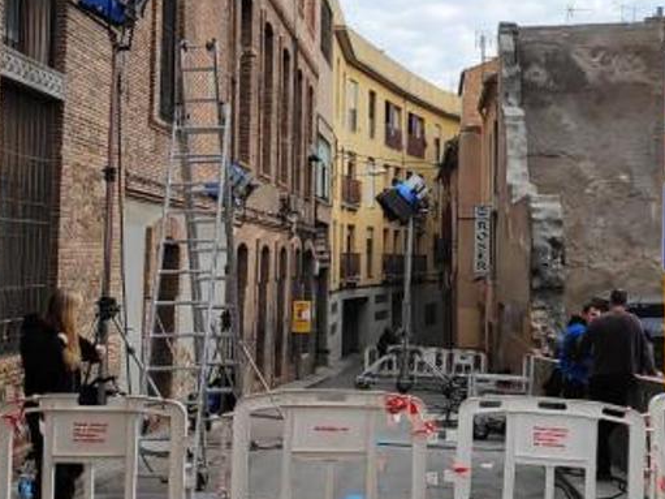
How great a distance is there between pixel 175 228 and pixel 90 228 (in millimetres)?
3160

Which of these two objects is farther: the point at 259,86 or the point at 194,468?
the point at 259,86

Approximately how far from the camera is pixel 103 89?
1286 cm

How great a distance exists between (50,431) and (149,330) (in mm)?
3614

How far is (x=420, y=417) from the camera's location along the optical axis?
640cm

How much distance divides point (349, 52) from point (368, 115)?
5078 mm

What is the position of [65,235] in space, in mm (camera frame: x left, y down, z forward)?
(2778, -152, 11721)

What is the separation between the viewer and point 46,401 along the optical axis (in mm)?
6769

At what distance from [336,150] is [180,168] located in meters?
26.0

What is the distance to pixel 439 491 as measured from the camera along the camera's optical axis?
947 cm

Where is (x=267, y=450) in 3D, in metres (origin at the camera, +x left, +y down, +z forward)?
(0.67, 2.07, 11.50)

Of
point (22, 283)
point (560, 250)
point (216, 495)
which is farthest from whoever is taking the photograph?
point (560, 250)

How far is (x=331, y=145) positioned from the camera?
3907cm

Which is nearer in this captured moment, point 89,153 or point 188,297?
point 89,153

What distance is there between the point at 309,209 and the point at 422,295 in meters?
25.7

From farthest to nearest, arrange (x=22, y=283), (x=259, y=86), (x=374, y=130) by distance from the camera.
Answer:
(x=374, y=130), (x=259, y=86), (x=22, y=283)

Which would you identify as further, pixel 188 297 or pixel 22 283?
pixel 188 297

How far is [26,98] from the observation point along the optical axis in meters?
11.1

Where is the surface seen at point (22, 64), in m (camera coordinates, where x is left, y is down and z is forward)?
(2.93, -1.76, 10.64)

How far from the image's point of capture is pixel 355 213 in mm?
46714

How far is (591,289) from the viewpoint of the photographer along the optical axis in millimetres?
18977

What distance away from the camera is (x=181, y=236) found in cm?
1594

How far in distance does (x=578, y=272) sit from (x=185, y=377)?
7.24 meters
